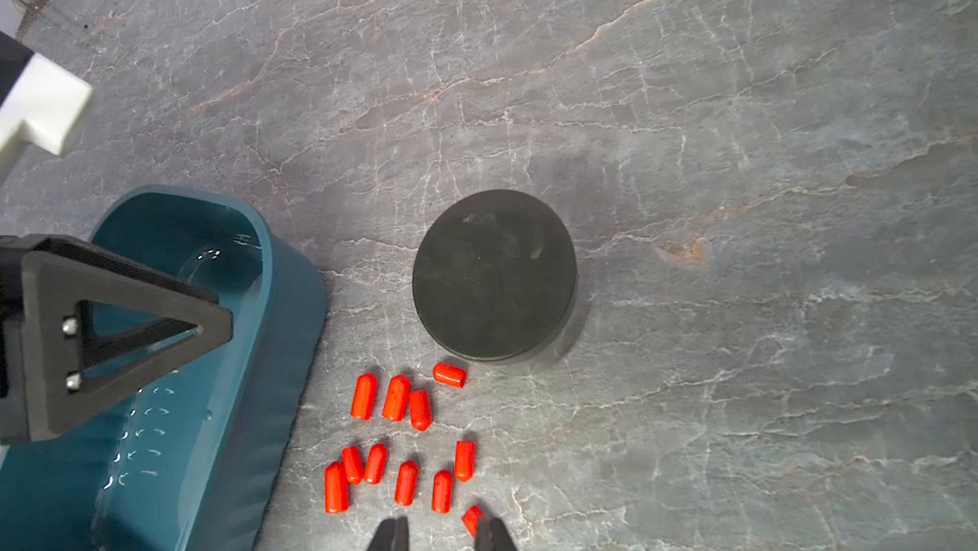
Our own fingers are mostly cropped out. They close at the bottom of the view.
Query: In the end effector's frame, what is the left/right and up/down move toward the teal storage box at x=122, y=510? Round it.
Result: It's 22 cm to the left and 17 cm down in the gripper's frame.
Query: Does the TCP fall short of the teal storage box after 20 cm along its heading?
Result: No
